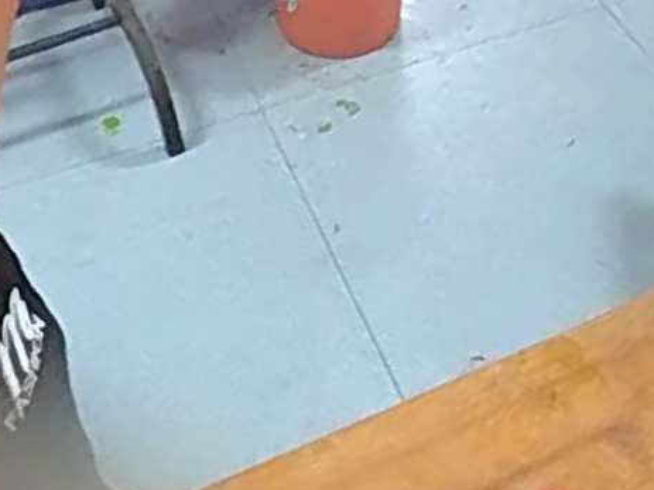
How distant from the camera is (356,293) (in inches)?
49.54

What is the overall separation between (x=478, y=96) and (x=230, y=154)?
37.6cm

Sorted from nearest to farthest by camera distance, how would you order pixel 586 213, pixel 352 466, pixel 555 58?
pixel 352 466, pixel 586 213, pixel 555 58

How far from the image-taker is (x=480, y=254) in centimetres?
132.3

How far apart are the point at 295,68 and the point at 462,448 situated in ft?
3.926

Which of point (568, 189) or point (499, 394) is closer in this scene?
point (499, 394)

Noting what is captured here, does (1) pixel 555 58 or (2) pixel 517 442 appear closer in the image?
(2) pixel 517 442

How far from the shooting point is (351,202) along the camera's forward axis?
4.382 ft

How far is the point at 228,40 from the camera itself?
1.529 m

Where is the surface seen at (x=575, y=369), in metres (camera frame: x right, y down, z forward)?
(0.088, 0.044, 0.355)

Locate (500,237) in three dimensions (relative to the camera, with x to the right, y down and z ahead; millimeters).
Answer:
(235, -10, 1343)

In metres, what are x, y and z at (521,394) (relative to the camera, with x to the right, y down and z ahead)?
(0.069, 0.052, 0.354)

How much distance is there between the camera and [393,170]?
4.523ft

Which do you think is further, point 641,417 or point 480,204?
point 480,204

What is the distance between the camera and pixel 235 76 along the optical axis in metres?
1.498

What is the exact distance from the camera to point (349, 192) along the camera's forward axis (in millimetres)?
1353

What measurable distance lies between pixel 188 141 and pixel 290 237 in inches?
9.05

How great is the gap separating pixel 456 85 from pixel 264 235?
15.29 inches

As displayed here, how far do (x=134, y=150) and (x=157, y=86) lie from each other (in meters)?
0.108

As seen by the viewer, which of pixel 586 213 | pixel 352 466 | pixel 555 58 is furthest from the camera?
pixel 555 58

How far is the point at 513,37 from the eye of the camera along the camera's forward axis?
1.516m

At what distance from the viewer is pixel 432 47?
1.501 metres

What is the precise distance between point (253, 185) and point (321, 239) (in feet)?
0.433
